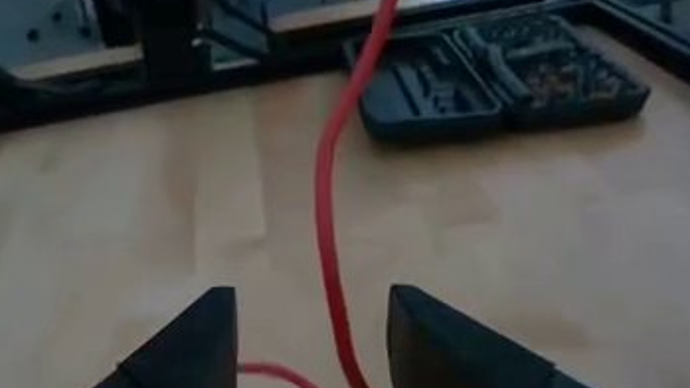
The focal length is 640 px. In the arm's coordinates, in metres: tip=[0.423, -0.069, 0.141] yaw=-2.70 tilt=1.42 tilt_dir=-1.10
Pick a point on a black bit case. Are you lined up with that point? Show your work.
Black bit case: pixel (495, 78)
Where the gripper would land if lowered straight down: below the image
Offset right in the image ≈ 0.145 m
Offset up in the image ≈ 0.347 m
Image right, in the arm's axes = (cos(yaw), sin(yaw)) = (cos(-2.70), sin(-2.70)) = (-0.904, -0.427)
Image up, in the arm's axes = (-sin(yaw), cos(yaw)) = (0.427, -0.904)
Move = offset right · image right + offset up · image up = 0.145 · (-0.904, -0.427) + 0.347 · (0.427, -0.904) = (0.017, -0.376) m
New position = tip + move = (0.423, -0.069) + (0.017, -0.376) = (0.440, -0.445) m
Distance to move = √(0.017² + (-0.376)²) = 0.376 m
Lined up (within 0.02 m)? 0.376 ≥ 0.02, so no
